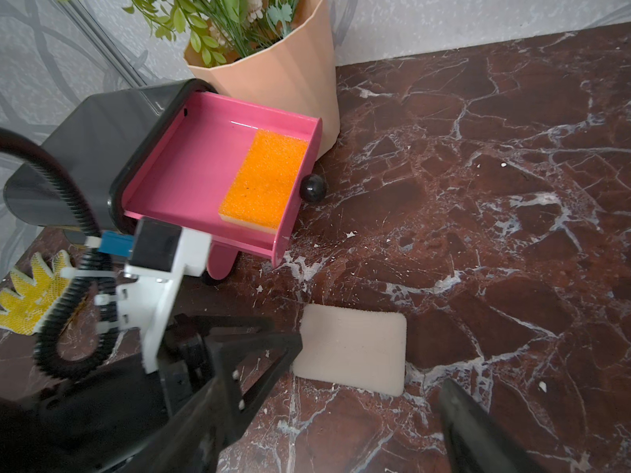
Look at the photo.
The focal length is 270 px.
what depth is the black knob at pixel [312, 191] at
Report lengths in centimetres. around 28.0 centimetres
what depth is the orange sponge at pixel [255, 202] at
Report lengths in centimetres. around 27.7 centimetres
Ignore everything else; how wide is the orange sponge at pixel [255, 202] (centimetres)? around 6.4 centimetres
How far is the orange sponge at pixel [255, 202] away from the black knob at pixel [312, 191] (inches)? around 2.4 inches
